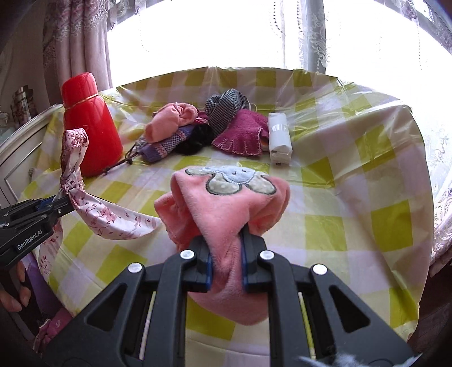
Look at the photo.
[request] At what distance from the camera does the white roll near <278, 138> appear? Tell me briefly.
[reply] The white roll near <278, 138> appears at a camera distance of 30.4 cm.
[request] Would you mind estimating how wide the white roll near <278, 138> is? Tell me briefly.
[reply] In reality, the white roll near <278, 138> is 4.1 cm wide.
